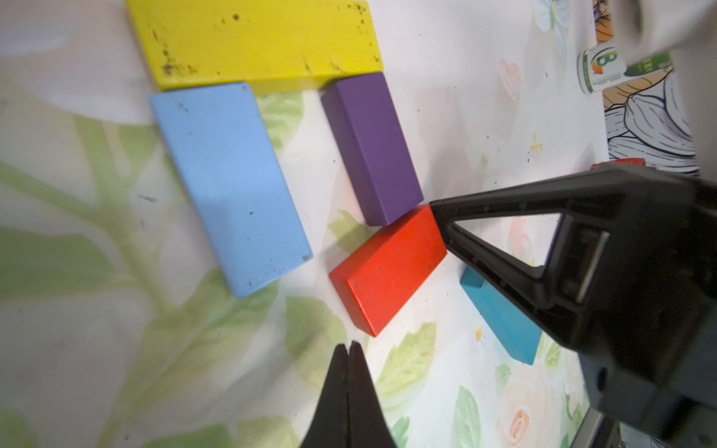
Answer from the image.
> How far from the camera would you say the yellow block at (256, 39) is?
Roughly 0.085 meters
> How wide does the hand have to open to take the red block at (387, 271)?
Roughly 0.032 meters
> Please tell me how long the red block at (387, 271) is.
Roughly 0.061 meters
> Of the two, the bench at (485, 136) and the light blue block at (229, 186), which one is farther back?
The bench
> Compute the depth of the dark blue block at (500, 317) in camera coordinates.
Roughly 0.171 meters
